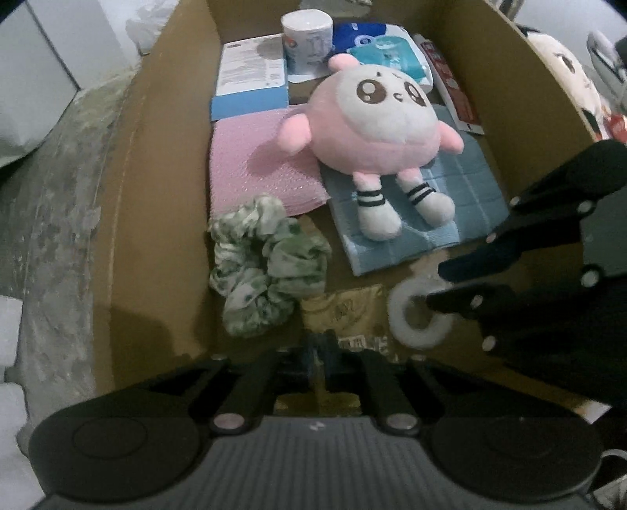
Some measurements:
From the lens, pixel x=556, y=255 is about 177 mm away.
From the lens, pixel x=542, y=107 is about 155 mm away.
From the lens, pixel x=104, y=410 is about 51 mm away.
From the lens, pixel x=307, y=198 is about 197 mm away.
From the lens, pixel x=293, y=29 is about 195 mm away.
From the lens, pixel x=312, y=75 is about 245 mm away.
